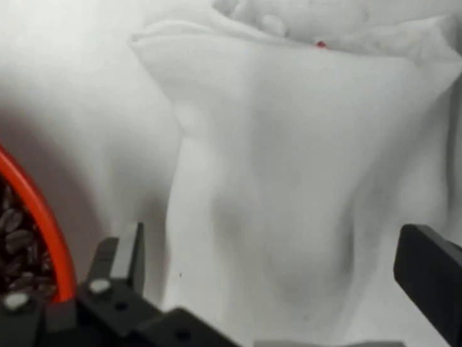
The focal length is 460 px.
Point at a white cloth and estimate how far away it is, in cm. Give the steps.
Location: (314, 123)
Edge pixels: (178, 158), (446, 193)
Span in the image = √((446 − 178)² + (193 − 158)²) = 270 px
Actual span ≈ 11.0 cm
Distance = focal length × actual span / span in the image = 460 × 11.0 / 270 = 18.7 cm
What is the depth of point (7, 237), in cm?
20.5
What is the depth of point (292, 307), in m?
0.21
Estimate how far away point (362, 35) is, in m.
0.19
